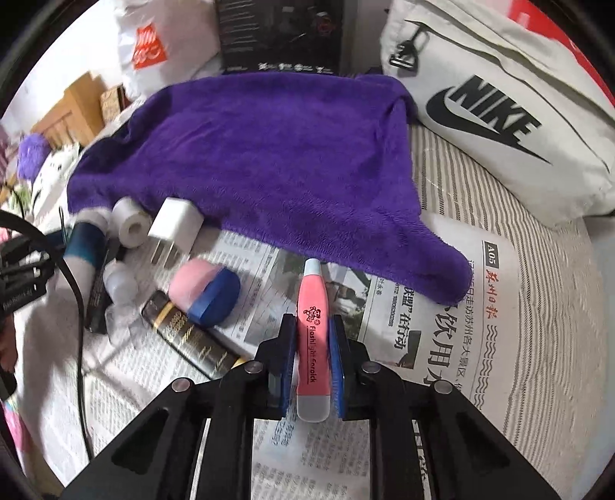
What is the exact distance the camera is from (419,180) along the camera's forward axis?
18.2cm

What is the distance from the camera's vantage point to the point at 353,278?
5.46 inches

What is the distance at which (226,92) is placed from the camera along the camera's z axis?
236 mm

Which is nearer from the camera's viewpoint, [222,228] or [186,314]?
[186,314]

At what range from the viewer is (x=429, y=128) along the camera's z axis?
0.219 meters

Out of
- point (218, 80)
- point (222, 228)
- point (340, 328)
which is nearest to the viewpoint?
point (340, 328)

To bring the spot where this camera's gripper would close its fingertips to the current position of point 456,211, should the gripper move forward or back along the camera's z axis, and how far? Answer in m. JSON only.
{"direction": "forward", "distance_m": 0.038}

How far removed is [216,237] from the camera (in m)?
0.152

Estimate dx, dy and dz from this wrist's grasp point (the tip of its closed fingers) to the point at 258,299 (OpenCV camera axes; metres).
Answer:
(-0.032, -0.015, 0.004)

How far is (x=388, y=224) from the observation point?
111mm

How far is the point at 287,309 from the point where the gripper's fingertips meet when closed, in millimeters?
18

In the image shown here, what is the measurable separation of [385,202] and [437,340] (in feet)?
0.283

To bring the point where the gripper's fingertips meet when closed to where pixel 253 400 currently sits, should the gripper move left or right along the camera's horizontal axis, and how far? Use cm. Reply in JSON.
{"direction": "left", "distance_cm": 2.0}

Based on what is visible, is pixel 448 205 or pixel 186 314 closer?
pixel 186 314

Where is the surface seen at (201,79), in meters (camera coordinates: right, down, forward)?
(-0.156, -0.255, 0.230)

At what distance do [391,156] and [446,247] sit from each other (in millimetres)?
84

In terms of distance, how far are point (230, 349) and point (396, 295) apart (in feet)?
0.323

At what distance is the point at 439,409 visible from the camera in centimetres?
5.1

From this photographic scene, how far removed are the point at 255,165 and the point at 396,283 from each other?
14.0 centimetres

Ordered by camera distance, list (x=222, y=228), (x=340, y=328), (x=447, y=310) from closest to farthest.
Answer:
(x=340, y=328)
(x=447, y=310)
(x=222, y=228)

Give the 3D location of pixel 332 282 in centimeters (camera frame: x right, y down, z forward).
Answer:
(1.1, 1.3, 13.8)

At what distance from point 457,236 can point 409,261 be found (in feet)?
0.211

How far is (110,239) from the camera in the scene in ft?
0.461

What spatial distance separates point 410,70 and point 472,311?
9.49 inches

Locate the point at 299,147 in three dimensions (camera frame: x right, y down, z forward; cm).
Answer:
(-1.1, -9.9, 18.9)

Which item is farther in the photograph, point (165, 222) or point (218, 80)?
point (218, 80)

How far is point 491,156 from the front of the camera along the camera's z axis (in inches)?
6.88
